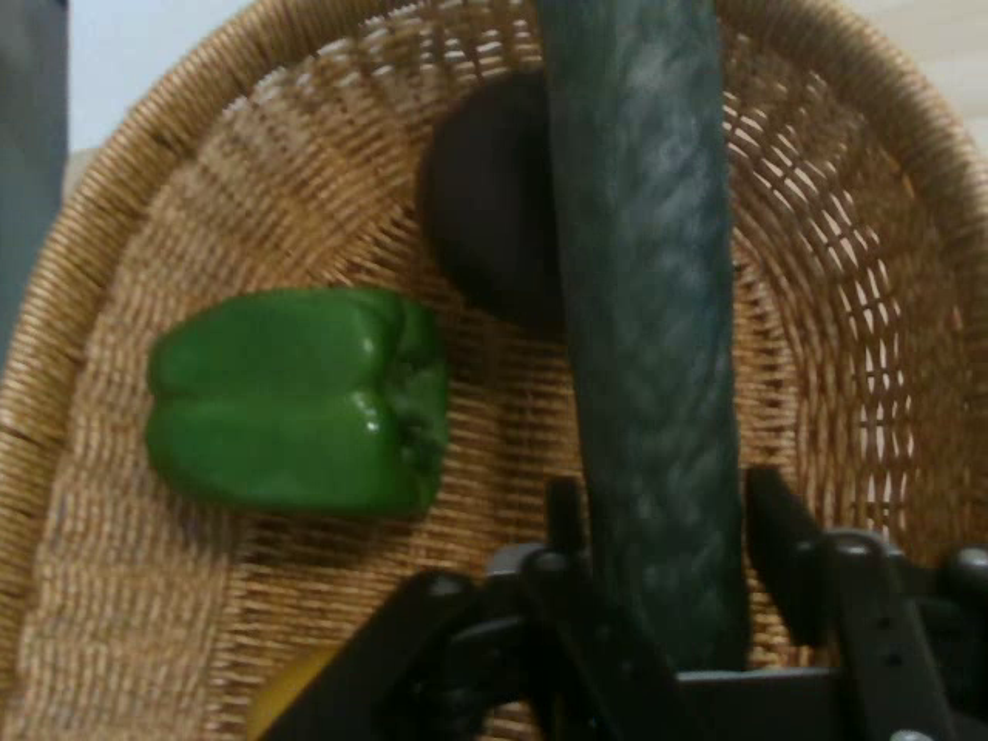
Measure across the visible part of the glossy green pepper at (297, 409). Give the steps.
Real span ≈ 6.1 cm
Opposite edges: (295, 512), (301, 290)
Span in the image = √((301 − 295)² + (512 − 290)²) = 222 px
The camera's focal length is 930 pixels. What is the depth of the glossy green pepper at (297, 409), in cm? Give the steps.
Distance = focal length × real span / span in the image = 930 × 6.1 / 222 = 25.6 cm
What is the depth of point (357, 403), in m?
0.250
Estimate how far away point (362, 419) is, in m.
0.249
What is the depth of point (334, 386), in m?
0.252
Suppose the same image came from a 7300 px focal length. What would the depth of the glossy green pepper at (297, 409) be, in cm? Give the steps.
Distance = focal length × real span / span in the image = 7300 × 6.1 / 222 = 200.6 cm
